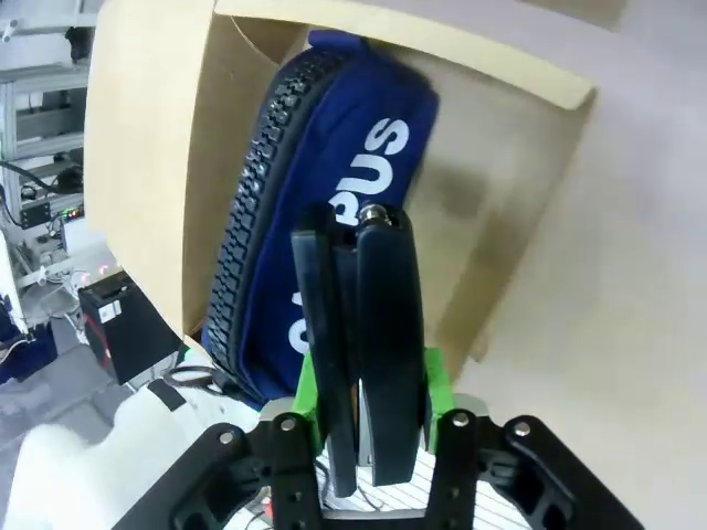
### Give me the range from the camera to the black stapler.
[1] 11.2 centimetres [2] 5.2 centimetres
1

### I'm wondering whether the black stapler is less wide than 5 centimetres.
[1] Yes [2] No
1

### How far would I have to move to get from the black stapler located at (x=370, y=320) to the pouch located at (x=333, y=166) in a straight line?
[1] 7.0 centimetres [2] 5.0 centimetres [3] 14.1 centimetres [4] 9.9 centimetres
4

